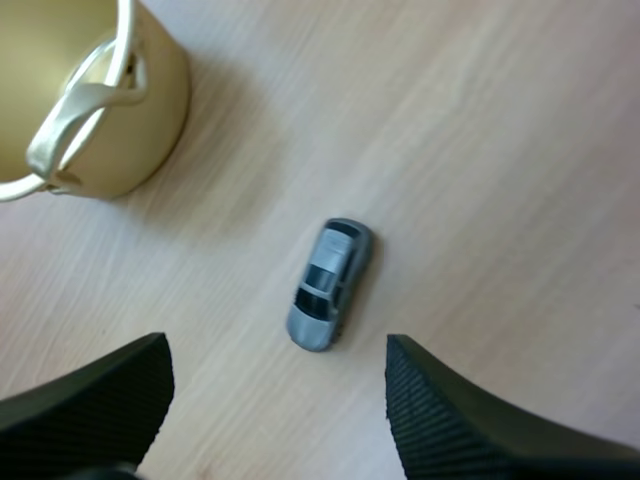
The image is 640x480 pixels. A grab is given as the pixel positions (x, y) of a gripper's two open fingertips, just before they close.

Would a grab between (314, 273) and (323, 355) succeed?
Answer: No

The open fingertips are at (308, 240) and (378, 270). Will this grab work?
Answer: Yes

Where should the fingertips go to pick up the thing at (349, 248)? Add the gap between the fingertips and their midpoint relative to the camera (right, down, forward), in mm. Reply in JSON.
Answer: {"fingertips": [[293, 266], [371, 303]], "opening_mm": 46, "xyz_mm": [4, 20, 197]}

